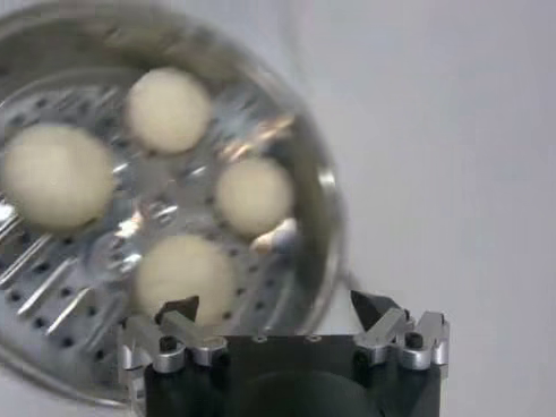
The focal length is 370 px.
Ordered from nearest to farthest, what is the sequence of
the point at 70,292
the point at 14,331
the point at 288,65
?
the point at 14,331 < the point at 70,292 < the point at 288,65

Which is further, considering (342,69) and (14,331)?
(342,69)

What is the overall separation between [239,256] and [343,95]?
1.269 ft

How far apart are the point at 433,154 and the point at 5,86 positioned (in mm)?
475

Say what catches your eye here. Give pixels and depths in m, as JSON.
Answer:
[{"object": "steamed baozi", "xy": [185, 270], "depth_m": 0.261}]

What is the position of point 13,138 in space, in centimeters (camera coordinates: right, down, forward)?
(-18.5, -4.9, 25.1)

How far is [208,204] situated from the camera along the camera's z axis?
0.35m

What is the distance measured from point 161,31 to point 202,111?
0.08 metres

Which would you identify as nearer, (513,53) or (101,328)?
(101,328)

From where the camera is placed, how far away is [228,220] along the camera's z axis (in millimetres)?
335

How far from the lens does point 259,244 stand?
1.151 ft

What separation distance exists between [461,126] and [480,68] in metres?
0.07

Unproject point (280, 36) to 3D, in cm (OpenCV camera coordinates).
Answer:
(0.3, -27.3, 59.8)

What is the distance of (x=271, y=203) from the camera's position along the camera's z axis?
33.7 cm

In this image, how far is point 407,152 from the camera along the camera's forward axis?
53.9cm

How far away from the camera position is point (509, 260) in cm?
42.1

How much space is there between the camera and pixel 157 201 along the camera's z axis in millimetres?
323

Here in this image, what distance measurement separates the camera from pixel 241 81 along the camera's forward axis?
361mm
